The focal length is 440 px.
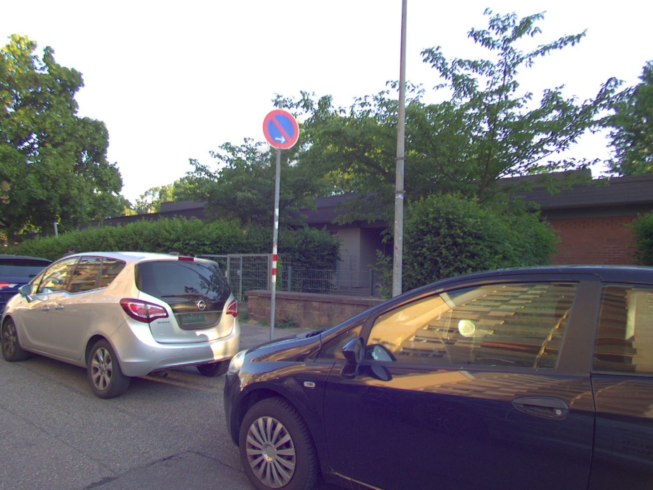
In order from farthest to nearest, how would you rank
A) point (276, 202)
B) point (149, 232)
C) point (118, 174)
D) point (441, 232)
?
point (118, 174) → point (276, 202) → point (149, 232) → point (441, 232)

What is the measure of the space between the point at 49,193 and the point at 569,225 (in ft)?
70.7

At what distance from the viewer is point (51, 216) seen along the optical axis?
22.6 metres

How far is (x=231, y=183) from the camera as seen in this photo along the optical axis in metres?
17.6

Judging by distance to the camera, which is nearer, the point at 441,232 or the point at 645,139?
the point at 441,232

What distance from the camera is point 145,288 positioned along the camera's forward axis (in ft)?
15.0

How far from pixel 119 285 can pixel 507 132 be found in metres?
9.23

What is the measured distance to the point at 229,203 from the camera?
50.9 ft

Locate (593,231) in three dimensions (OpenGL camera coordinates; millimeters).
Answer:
(8725, 421, -15372)

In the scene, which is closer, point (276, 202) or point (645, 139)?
point (276, 202)

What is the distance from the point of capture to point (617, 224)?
592 inches

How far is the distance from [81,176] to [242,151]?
463 inches

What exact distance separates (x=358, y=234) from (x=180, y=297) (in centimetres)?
1615

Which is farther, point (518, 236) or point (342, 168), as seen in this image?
point (342, 168)

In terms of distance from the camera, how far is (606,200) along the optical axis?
14458 millimetres

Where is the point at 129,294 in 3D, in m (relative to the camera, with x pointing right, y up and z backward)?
(-2.08, -0.50, -4.51)

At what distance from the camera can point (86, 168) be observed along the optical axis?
24032 mm

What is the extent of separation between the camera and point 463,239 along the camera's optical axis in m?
7.52

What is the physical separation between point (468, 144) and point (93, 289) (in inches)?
312

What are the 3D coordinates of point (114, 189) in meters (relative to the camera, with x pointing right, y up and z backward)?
(-13.27, 3.40, -26.73)

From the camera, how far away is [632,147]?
1715 inches

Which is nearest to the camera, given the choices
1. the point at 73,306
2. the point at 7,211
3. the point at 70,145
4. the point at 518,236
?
the point at 73,306

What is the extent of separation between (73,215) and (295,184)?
12.4 metres
